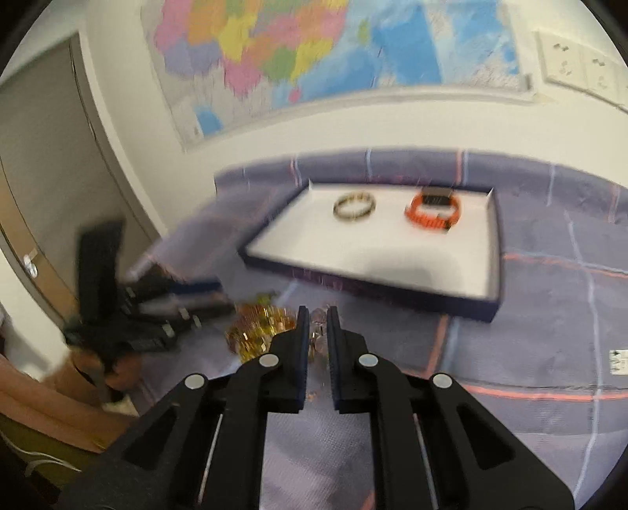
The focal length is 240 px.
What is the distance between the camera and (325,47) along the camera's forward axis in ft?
1.003

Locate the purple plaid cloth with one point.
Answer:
(550,314)

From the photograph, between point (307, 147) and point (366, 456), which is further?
point (307, 147)

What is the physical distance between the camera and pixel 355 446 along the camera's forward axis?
0.126m

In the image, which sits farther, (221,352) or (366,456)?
(221,352)

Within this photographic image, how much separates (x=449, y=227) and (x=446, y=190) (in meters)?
0.063

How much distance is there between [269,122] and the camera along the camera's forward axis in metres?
0.483

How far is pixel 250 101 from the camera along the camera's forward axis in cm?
45.9

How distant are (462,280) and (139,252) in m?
1.633

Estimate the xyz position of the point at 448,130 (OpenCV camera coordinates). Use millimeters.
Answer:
(217, -201, 315)

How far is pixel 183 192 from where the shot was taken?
917 millimetres

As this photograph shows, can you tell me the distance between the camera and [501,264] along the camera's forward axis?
0.546 ft

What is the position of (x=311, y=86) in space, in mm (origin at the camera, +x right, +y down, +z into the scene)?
(-9, -313, 378)

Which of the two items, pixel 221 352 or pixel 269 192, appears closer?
pixel 221 352

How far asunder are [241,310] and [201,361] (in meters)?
0.077

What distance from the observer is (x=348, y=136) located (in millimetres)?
421

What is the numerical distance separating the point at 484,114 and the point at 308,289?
37.3 centimetres

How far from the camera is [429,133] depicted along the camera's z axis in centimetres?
33.9
